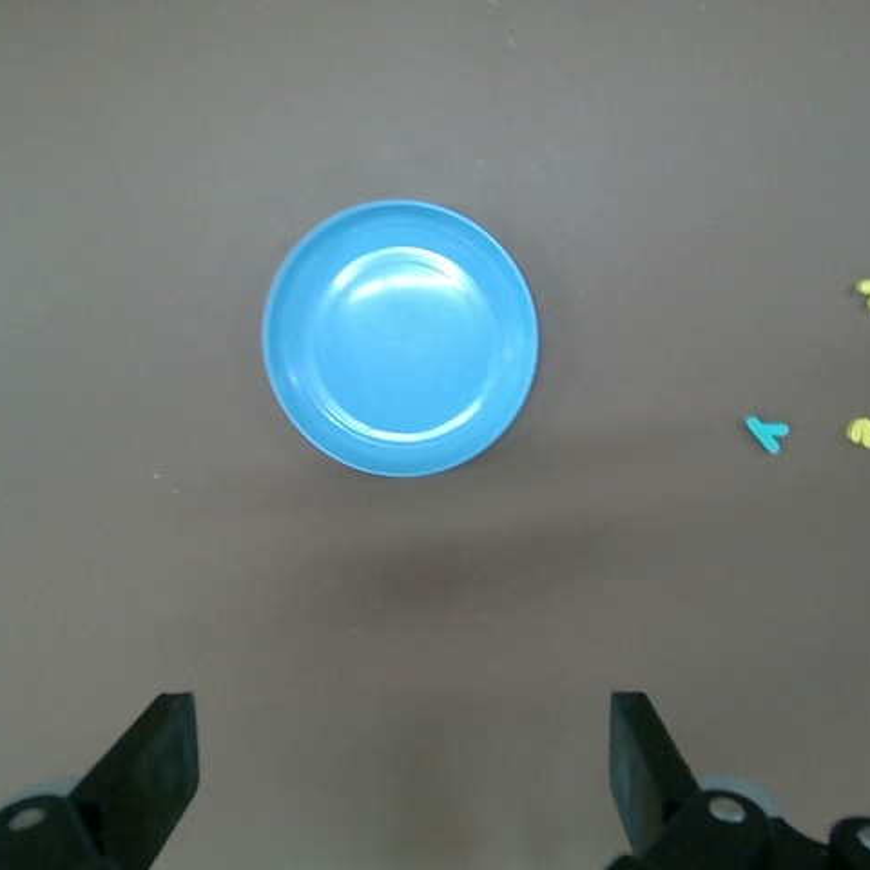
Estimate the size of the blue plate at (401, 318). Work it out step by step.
Physical span ≈ 19.7 cm
Edges: (263, 338), (537, 338)
Span in pixels = 537 - 263 = 274 px
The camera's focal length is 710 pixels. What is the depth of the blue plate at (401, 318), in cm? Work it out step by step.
Distance from the camera = focal length · physical span / span in pixels = 710 · 19.7 / 274 = 51.0 cm
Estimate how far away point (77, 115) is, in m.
0.501
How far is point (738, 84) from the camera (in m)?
0.494
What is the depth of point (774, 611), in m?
0.566
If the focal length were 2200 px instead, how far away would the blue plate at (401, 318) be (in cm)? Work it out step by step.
Distance from the camera = focal length · physical span / span in pixels = 2200 · 19.7 / 274 = 158.2 cm
